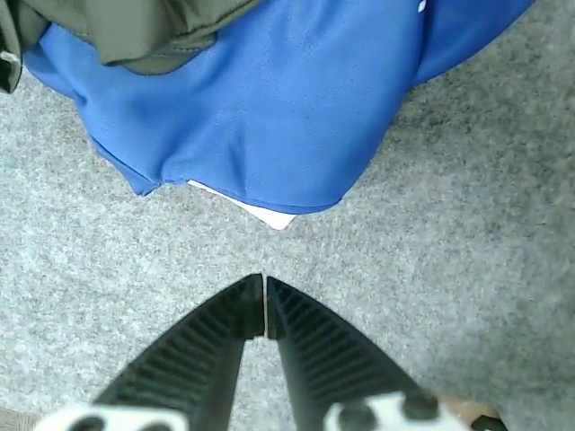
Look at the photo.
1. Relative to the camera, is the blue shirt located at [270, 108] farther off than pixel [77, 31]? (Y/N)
Y.
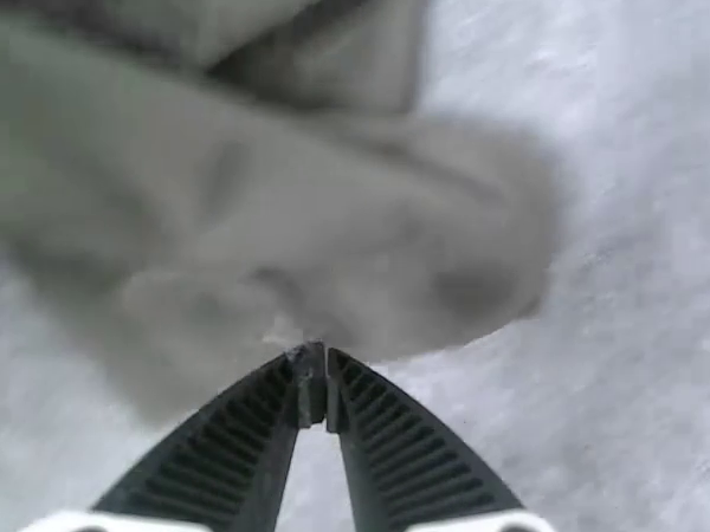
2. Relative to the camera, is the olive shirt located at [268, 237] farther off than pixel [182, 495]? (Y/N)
Y.
